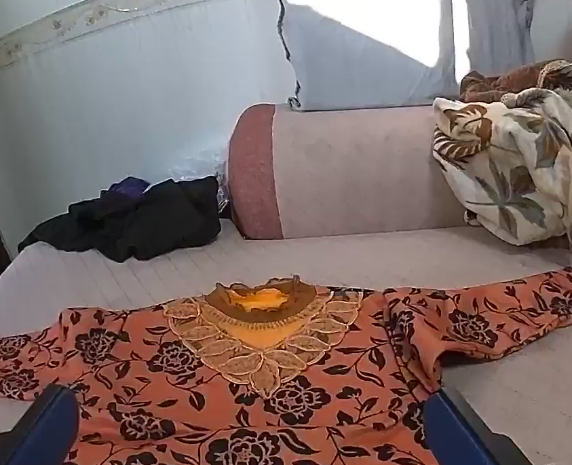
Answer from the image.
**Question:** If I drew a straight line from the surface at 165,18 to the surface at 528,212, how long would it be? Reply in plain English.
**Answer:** 36.9 in or so.

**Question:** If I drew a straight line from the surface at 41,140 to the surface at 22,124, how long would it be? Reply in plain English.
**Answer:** 3.4 in or so.

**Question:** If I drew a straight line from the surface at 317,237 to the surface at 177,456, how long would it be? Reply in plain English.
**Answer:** 19.8 in or so.

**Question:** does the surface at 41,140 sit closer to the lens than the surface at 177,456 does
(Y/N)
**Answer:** N.

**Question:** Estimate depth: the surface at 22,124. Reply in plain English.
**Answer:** It's 42.5 in away.

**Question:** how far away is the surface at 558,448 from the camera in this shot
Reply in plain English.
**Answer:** The depth is 12.3 in.

